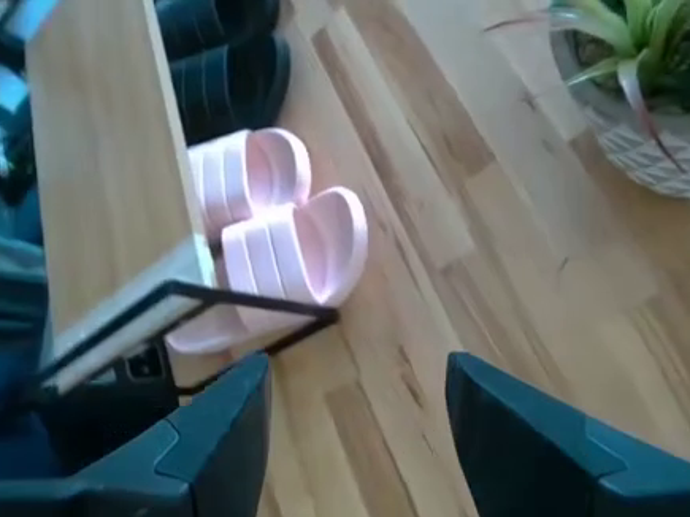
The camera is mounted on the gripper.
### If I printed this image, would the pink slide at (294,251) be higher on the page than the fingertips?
Yep.

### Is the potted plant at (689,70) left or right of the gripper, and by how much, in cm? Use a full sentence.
The left/right displacement of the potted plant at (689,70) relative to the tool tip is 13.5 cm to the right.

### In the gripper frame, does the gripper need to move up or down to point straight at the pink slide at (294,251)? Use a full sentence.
In the gripper frame, the vertical direction toward the pink slide at (294,251) is down.

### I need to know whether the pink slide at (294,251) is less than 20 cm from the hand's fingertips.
nope

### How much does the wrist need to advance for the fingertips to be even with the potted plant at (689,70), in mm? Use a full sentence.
Ignoring sideways offset, the potted plant at (689,70) is ahead of the fingertips along the gripper's pointing direction by 121 mm.

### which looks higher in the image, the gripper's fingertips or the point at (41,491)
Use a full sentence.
In the image, the gripper's fingertips appear higher than the point at (41,491).

